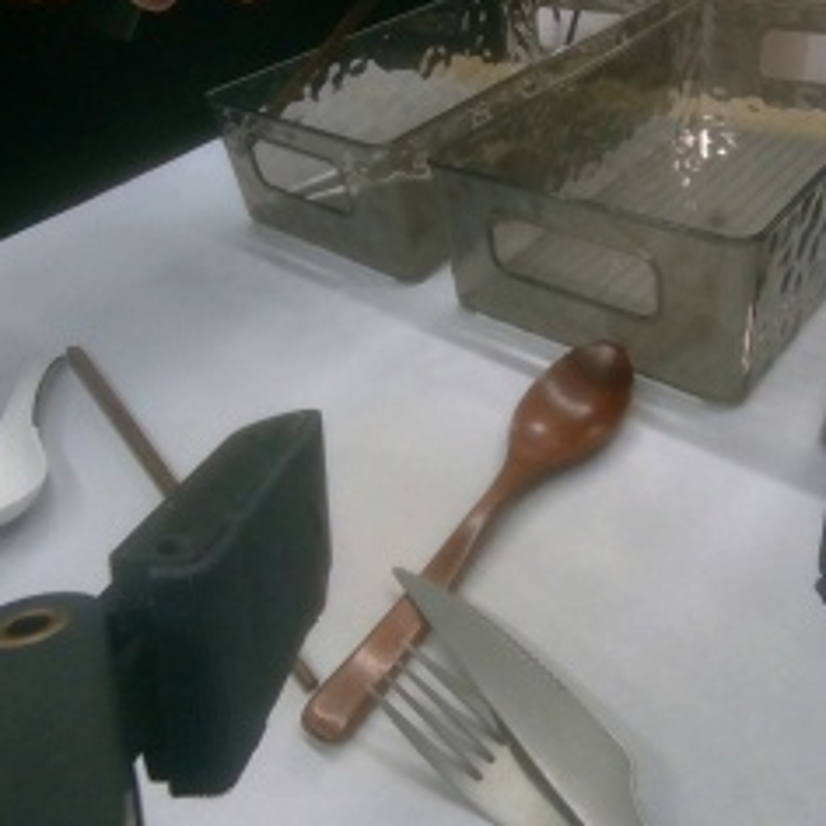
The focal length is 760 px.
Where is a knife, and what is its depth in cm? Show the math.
Location: (582, 761)
Endpoints: (499, 713), (547, 673)
Apparent span = sqrt((547 - 499)**2 + (713 - 673)**2) = 62 px
Real span ~ 1.7 cm
Depth = focal length * real span / apparent span = 760 * 1.7 / 62 = 20.8 cm
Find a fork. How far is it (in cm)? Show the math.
Location: (460, 736)
Endpoints: (448, 780), (502, 726)
Apparent span = sqrt((502 - 448)**2 + (780 - 726)**2) = 76 px
Real span ~ 2.0 cm
Depth = focal length * real span / apparent span = 760 * 2.0 / 76 = 20.0 cm
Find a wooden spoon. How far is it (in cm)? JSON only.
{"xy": [572, 411], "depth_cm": 28.8}
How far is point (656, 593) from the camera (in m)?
0.245
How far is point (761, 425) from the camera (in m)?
0.294
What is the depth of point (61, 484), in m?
0.319
